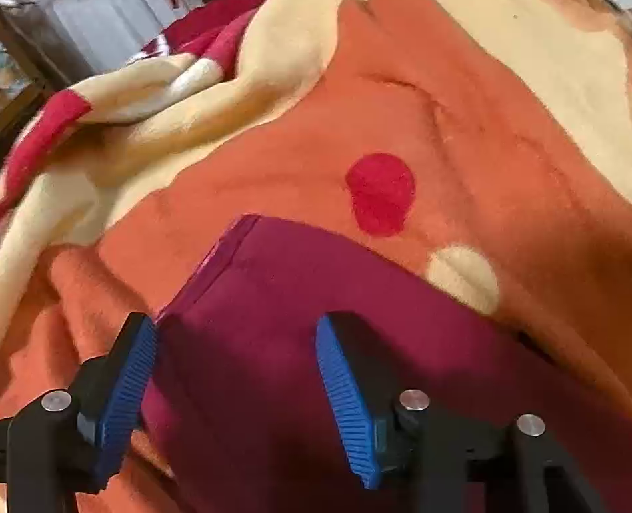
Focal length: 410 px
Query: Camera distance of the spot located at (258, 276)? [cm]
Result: Somewhere near 13.2 centimetres.
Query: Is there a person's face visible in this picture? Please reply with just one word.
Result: No
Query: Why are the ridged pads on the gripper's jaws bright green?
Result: The ridged pads are actually blue, not green.
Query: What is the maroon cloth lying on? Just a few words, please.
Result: A multicoloured blanket
